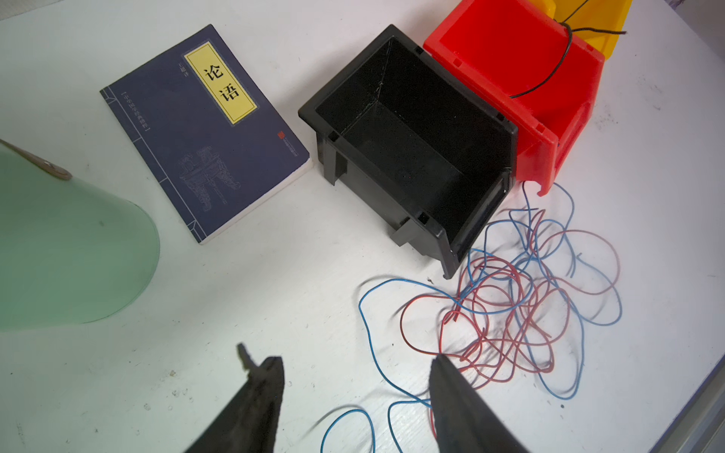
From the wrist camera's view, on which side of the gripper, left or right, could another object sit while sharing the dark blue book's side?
left
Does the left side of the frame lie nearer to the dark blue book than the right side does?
yes
